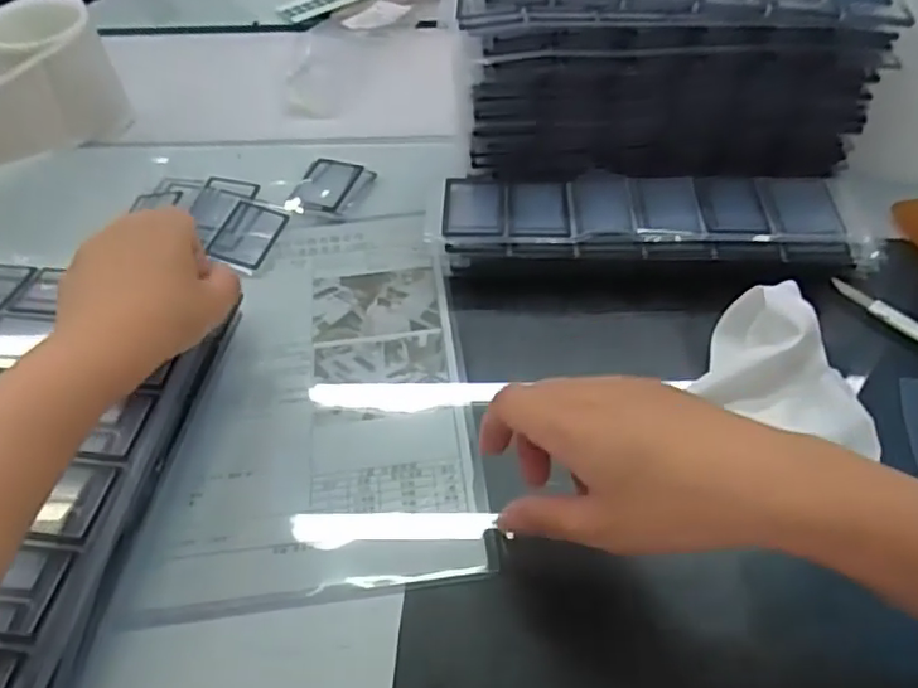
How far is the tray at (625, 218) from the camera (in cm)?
52.1
